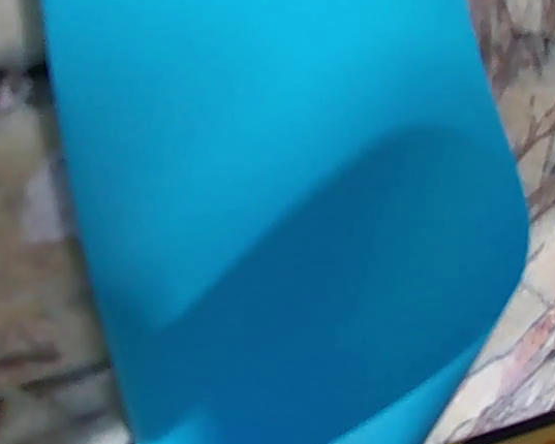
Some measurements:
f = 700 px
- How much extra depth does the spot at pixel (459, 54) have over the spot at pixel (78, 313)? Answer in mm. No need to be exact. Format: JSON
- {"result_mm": 52}
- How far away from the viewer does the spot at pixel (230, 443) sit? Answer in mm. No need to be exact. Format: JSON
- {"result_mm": 118}
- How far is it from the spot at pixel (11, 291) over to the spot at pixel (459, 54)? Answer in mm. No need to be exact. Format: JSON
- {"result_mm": 105}
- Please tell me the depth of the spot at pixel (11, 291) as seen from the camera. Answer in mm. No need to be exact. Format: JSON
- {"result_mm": 81}
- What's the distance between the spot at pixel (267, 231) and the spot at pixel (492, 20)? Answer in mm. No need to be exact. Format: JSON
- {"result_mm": 91}
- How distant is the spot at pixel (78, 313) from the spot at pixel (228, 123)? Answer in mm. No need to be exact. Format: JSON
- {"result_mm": 34}
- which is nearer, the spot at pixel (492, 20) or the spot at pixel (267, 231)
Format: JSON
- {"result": "spot at pixel (267, 231)"}
